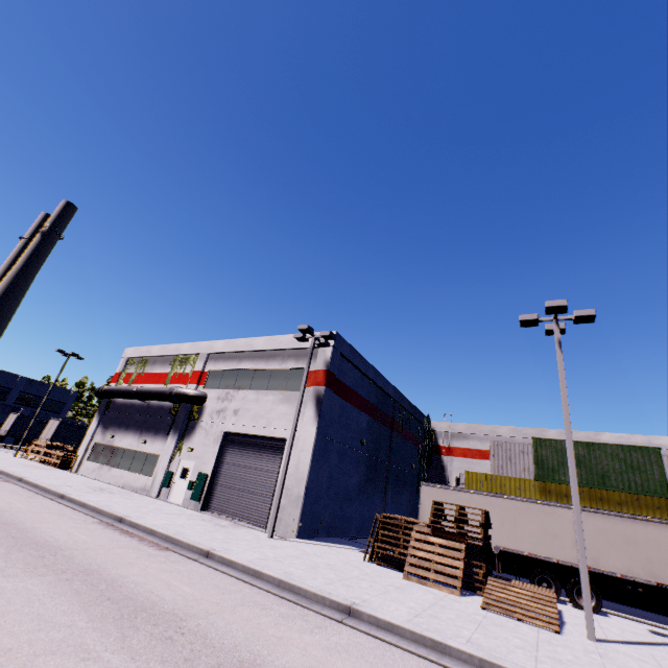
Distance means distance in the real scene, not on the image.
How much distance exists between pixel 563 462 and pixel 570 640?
49.5 ft

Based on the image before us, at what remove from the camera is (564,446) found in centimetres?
2142

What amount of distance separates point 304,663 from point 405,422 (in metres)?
25.9

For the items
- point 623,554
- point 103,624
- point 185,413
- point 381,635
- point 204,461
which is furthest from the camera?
point 185,413

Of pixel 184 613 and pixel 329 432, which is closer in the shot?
pixel 184 613

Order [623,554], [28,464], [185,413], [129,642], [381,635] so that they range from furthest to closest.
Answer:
[28,464], [185,413], [623,554], [381,635], [129,642]

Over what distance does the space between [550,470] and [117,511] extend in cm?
2389

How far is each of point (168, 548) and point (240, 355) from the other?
1409 cm

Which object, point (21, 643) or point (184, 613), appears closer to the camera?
point (21, 643)

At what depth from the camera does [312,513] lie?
17.3 m

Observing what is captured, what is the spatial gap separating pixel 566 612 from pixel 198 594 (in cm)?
1244

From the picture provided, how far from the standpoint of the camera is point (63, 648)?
4.72 m

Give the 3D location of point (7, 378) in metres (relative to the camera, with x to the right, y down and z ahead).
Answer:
(-52.19, 7.10, 53.44)

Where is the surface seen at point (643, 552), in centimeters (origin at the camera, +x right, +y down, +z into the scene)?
(1372, 969, 1480)

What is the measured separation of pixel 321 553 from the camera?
13.4 meters

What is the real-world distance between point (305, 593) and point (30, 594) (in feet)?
18.7

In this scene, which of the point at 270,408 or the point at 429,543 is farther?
the point at 270,408

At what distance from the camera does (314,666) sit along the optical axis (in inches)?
218

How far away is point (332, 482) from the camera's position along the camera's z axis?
19109 mm

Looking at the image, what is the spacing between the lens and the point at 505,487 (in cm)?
2214

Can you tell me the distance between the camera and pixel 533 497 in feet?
69.5

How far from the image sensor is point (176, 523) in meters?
13.8

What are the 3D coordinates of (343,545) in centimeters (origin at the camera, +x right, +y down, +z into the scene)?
(49, 1041, 1645)
